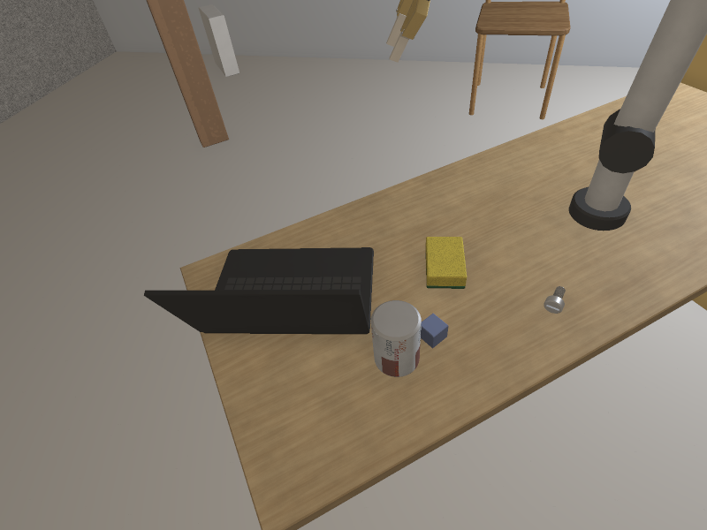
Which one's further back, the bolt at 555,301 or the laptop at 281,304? The bolt
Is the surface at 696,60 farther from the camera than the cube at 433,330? Yes
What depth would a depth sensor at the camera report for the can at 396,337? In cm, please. 61.5 centimetres
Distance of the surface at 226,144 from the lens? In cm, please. 248.9 centimetres
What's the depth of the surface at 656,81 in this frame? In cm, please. 68.0 centimetres
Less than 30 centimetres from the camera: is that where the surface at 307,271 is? No
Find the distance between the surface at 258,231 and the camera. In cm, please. 193.7 centimetres
